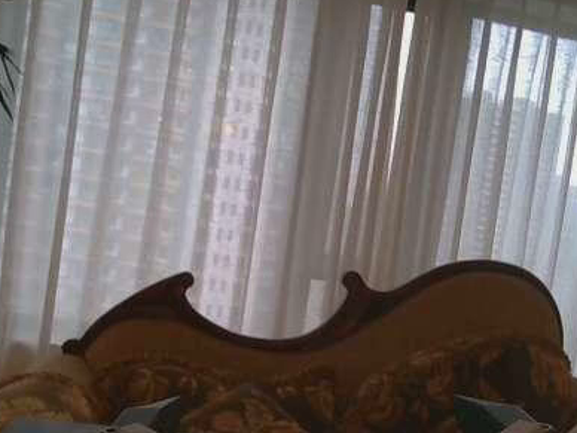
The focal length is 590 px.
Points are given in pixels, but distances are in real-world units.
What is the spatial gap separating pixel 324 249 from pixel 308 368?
0.850 metres

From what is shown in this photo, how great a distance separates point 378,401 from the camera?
1652mm

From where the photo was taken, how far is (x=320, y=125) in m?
2.553

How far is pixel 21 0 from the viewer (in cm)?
238.8

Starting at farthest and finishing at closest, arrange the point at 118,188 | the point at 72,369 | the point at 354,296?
1. the point at 118,188
2. the point at 354,296
3. the point at 72,369

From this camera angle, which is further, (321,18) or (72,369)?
(321,18)

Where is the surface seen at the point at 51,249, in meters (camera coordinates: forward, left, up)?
(2.357, 0.958, -0.133)

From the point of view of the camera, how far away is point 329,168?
2.556 metres

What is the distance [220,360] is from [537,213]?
5.647 feet

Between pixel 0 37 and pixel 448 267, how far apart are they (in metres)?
1.932

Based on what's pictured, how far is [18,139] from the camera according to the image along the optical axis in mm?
2361

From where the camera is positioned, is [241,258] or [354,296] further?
[241,258]

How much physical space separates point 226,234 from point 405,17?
4.038 ft

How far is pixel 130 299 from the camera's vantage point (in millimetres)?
1844

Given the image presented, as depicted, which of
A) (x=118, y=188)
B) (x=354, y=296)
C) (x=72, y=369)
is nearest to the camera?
(x=72, y=369)

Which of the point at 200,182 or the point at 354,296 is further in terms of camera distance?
the point at 200,182

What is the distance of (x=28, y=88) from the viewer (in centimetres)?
237.4

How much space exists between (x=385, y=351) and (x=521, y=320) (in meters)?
0.487

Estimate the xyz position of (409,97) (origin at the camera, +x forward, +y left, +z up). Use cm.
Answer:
(264.5, -53.5, 52.2)

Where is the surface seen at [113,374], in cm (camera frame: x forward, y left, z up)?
(157.3, 48.0, -43.3)

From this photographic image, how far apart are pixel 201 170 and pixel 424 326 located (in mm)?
1126

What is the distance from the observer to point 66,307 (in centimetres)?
235.9

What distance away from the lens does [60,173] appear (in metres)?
2.375
